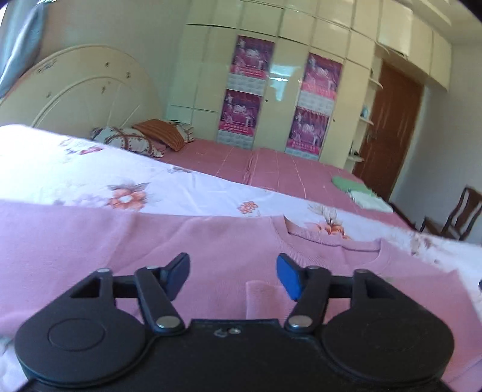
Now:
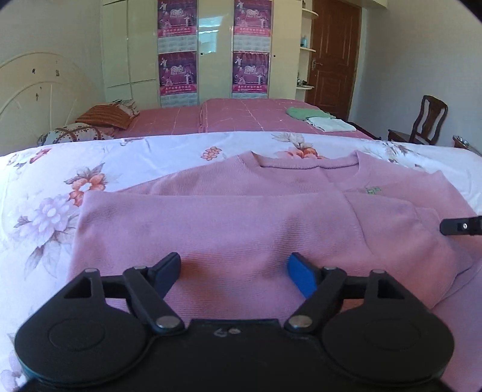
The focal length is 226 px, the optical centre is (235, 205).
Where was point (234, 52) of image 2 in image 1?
[297, 107]
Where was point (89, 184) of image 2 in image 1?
[130, 198]
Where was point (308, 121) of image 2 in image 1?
[349, 193]
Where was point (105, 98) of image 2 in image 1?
[166, 114]
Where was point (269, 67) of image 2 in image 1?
[326, 131]
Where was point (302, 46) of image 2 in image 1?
[361, 116]
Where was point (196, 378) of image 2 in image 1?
on the gripper
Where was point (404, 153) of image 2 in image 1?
[428, 247]
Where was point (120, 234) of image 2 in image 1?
[145, 253]
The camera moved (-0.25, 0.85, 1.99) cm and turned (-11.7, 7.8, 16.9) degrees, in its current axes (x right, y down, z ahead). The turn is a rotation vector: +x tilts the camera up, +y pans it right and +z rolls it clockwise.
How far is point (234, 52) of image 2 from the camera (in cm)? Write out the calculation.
Same point in image 1: (297, 107)
Lens distortion: too large to triangulate
Depth by eye ≈ 187.4 cm
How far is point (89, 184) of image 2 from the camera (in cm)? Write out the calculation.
Same point in image 1: (130, 198)
Lens distortion: too large to triangulate
Depth by eye ≈ 22.9 cm
